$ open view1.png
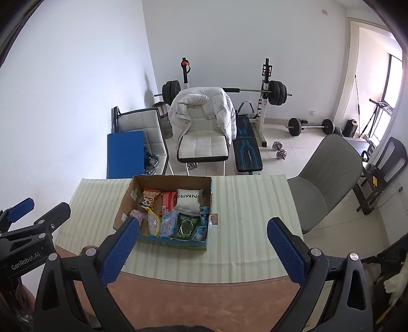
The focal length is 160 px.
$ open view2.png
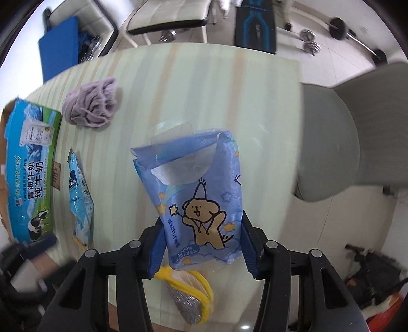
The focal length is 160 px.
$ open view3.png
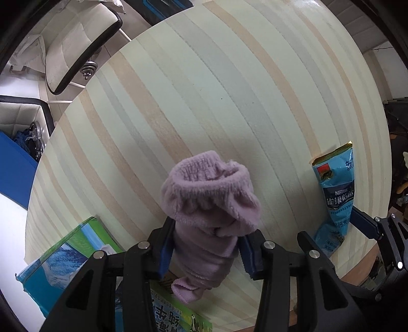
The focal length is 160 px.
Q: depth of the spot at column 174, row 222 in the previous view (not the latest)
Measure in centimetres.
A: 10
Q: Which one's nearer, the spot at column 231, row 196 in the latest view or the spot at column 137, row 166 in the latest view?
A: spot at column 231, row 196 in the latest view
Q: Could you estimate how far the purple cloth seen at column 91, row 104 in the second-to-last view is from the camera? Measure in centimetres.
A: 16
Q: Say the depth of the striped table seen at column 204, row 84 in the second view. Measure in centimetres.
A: 17
